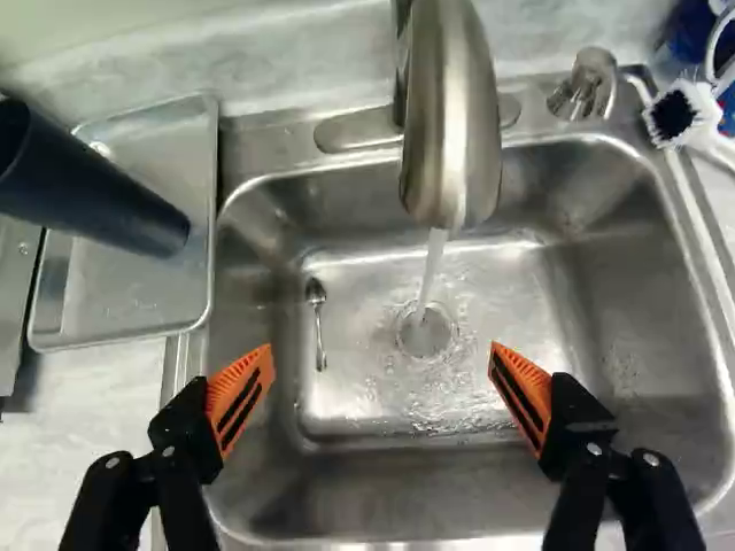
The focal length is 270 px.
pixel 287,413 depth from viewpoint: 452mm
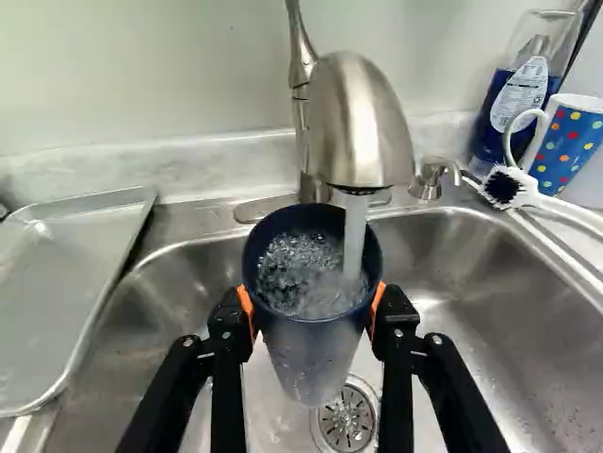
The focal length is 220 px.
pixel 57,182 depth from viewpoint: 353mm
